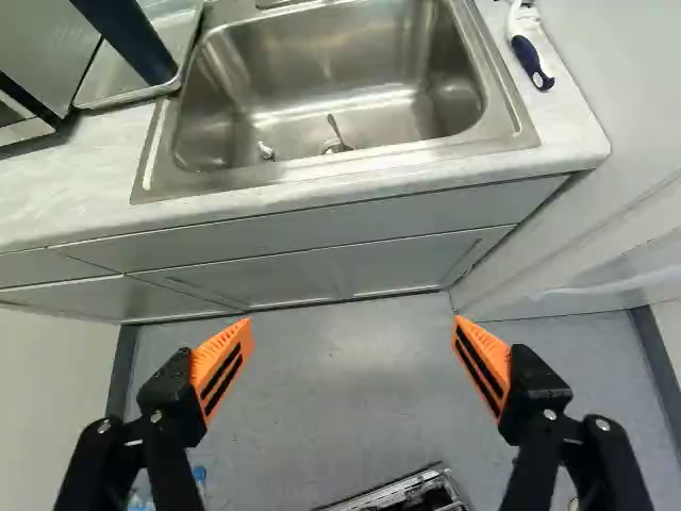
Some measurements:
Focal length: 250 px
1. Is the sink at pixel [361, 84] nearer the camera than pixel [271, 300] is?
yep
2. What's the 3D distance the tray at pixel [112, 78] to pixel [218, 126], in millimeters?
222
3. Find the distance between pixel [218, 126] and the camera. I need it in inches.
22
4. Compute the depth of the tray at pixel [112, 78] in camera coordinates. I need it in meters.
0.51
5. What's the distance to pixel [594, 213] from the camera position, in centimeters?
35
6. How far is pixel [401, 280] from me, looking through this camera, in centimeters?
90
